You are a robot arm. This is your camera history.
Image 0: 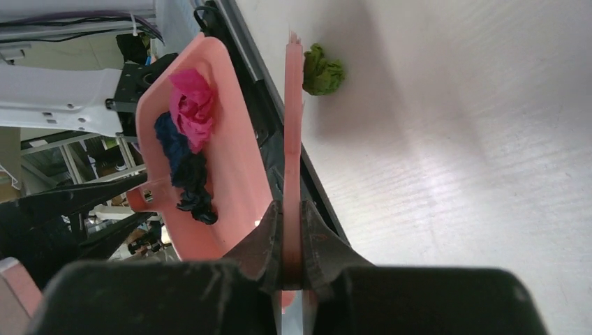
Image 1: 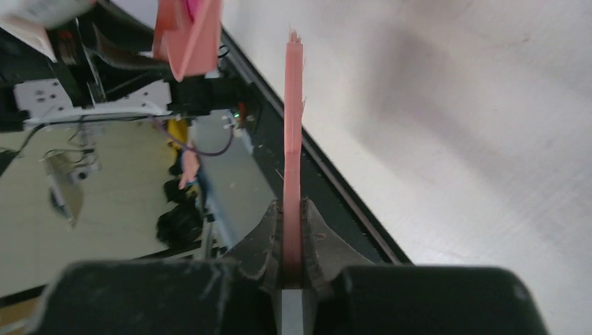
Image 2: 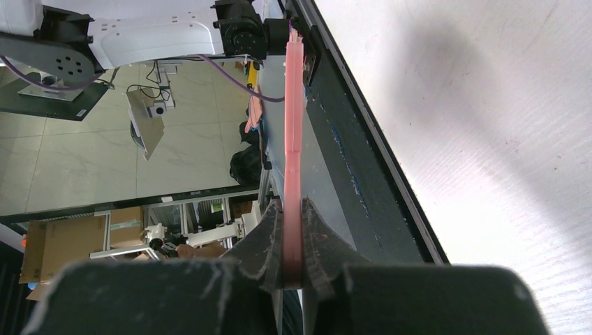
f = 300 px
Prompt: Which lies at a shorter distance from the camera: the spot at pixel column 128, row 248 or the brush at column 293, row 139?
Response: The brush at column 293, row 139

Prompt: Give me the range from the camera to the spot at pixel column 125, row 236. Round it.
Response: 257 cm

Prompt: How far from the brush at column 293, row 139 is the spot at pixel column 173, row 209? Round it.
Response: 304 cm

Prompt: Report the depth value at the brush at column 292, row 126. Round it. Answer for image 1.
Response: 14 cm

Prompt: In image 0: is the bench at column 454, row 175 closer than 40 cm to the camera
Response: Yes

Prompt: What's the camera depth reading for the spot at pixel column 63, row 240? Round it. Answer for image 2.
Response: 260 cm

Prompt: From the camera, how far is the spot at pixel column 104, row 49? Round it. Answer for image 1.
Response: 22 cm

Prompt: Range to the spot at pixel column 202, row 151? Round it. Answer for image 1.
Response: 92 cm

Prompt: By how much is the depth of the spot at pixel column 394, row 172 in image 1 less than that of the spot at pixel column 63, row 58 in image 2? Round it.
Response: 13 cm

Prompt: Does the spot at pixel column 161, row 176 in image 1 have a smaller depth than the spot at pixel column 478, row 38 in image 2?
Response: No

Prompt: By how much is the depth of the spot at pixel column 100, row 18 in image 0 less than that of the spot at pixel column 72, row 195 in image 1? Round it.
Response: 23 cm

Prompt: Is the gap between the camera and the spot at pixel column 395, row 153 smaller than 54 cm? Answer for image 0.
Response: Yes

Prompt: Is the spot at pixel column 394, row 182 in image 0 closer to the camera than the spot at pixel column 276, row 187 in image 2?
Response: Yes

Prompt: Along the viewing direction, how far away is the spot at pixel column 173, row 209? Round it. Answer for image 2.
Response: 291 cm

